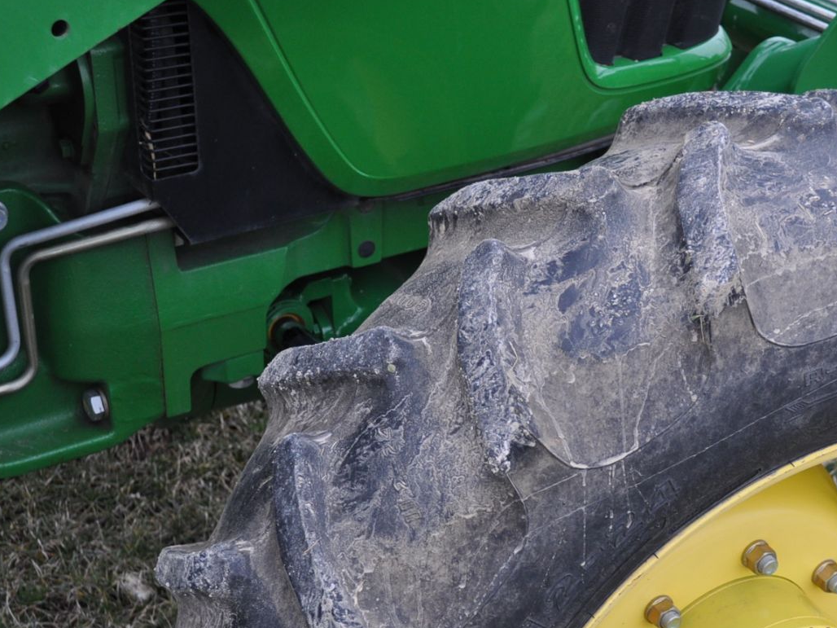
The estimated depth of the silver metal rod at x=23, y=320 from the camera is 2.1 m.
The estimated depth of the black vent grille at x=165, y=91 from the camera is 2.0 m.
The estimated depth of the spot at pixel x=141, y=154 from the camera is 2.1 m.
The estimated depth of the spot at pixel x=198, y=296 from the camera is 2.2 m.
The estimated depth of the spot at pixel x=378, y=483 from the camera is 1.8 m.
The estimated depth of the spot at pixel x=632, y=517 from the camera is 1.8 m.
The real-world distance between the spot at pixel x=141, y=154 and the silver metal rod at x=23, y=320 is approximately 0.2 m.
